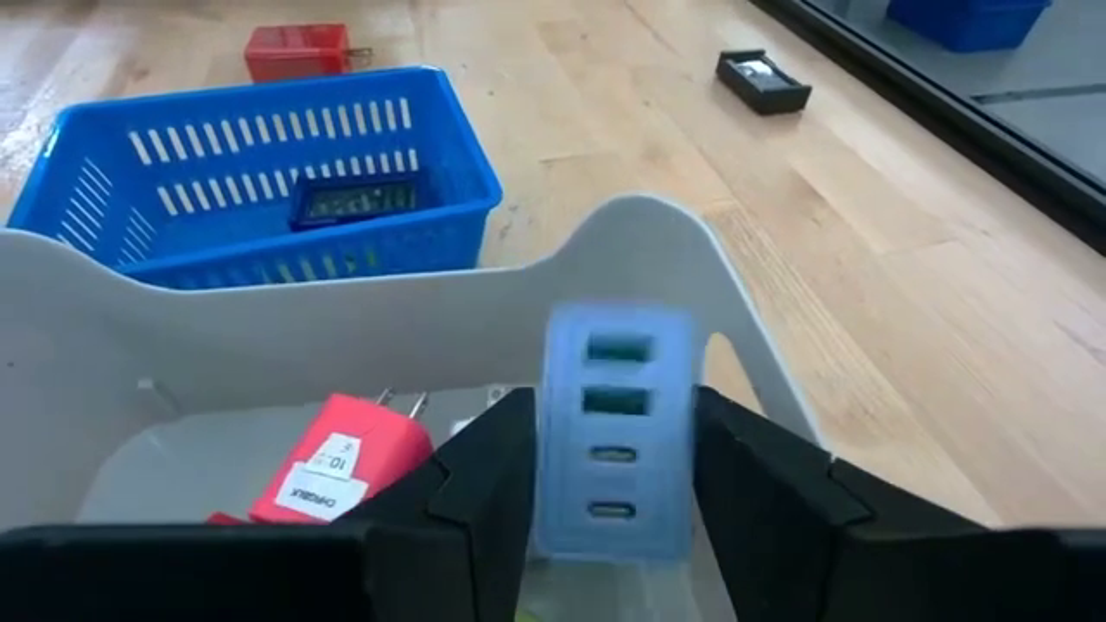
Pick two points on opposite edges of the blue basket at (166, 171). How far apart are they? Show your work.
Real size ~ 15.1 cm
Opposite edges: (17, 200), (490, 164)
Apparent size = sqrt((490 - 17)**2 + (200 - 164)**2) = 474 px
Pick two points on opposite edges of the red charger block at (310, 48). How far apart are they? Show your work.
Real size ~ 5.9 cm
Opposite edges: (245, 56), (348, 45)
Apparent size = sqrt((348 - 245)**2 + (56 - 45)**2) = 104 px
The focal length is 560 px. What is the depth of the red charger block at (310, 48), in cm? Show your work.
Depth = focal length * real size / apparent size = 560 * 5.9 / 104 = 31.8 cm
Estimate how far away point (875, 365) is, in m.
0.219
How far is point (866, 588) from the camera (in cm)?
5.3
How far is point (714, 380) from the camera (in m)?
0.209
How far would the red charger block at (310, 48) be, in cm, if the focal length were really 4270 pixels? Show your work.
Depth = focal length * real size / apparent size = 4270 * 5.9 / 104 = 242.2 cm
